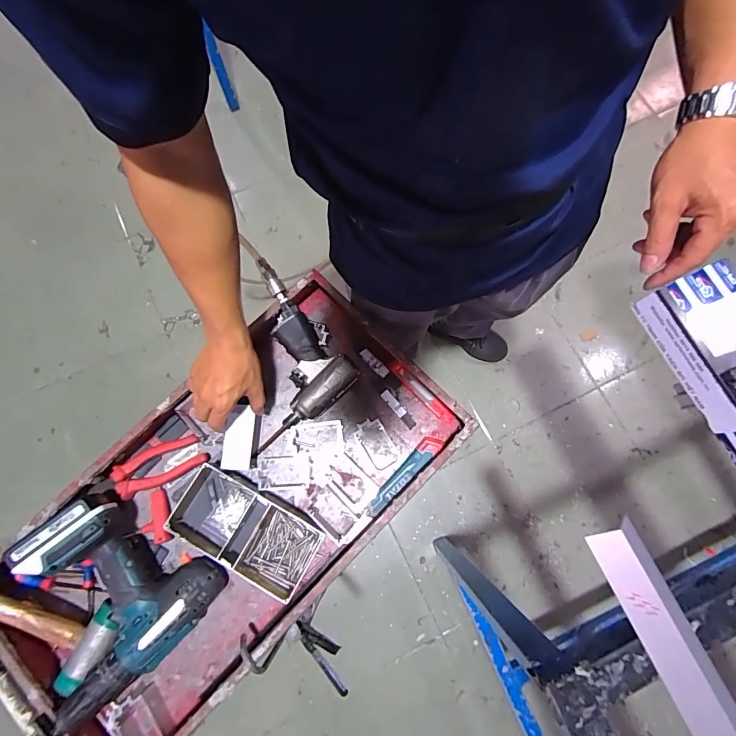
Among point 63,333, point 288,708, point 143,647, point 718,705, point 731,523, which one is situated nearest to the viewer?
point 718,705

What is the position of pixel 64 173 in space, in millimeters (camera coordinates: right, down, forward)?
(-1087, -696, 1434)

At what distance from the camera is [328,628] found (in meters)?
1.12

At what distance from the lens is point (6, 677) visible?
0.53 meters

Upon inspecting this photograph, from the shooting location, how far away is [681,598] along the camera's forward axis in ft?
1.48

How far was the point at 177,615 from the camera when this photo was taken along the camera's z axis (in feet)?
1.73

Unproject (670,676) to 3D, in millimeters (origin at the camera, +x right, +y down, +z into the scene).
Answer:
(303, 309, 401)

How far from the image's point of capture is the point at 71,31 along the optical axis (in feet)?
0.70

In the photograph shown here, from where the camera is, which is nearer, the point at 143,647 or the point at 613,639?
the point at 613,639

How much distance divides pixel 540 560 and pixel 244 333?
110.8cm

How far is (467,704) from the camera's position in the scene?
3.507ft

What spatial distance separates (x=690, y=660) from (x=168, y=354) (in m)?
1.42

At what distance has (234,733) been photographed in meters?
1.03

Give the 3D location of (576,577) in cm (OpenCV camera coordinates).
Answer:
(59.6, 59.9, 114.3)

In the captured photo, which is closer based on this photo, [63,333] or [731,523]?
[731,523]

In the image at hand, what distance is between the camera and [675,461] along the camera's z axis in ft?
4.01

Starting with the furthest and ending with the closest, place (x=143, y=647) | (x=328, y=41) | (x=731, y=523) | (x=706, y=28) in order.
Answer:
(x=731, y=523)
(x=143, y=647)
(x=706, y=28)
(x=328, y=41)

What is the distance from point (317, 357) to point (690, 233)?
45.5 centimetres

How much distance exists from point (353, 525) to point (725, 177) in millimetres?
566

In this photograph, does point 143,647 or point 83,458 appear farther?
point 83,458

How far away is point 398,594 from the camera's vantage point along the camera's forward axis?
1.15 m

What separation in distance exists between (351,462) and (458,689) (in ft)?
2.92

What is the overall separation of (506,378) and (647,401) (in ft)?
1.47
